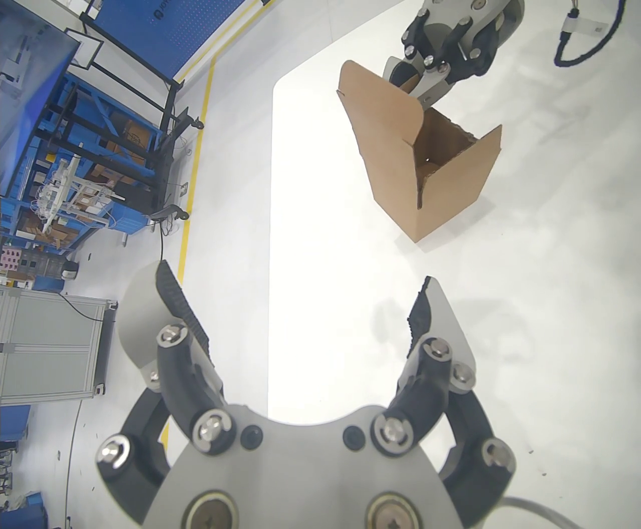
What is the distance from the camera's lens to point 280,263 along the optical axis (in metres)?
0.455

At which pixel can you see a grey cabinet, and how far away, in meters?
[51,345], 2.018 meters

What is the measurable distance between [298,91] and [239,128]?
5.225ft

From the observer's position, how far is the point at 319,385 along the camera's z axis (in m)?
0.355

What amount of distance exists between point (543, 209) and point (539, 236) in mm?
34

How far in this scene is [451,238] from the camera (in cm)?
31.0

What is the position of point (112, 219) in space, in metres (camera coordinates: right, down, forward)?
(-2.140, -0.551, 2.558)

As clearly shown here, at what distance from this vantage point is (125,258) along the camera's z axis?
2.728 m

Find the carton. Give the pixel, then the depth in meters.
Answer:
(401,149), 0.148 meters

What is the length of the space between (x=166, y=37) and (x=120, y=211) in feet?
6.728

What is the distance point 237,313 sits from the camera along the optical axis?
1415 mm

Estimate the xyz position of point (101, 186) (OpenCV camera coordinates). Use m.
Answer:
(-1.849, -0.754, 2.067)

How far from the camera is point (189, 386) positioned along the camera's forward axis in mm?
69

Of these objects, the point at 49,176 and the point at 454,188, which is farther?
the point at 49,176

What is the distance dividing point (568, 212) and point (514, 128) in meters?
0.132

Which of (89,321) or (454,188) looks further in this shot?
(89,321)

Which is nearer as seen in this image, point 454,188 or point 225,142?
point 454,188

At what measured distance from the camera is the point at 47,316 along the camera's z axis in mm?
2050

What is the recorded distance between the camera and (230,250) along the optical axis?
5.208 ft
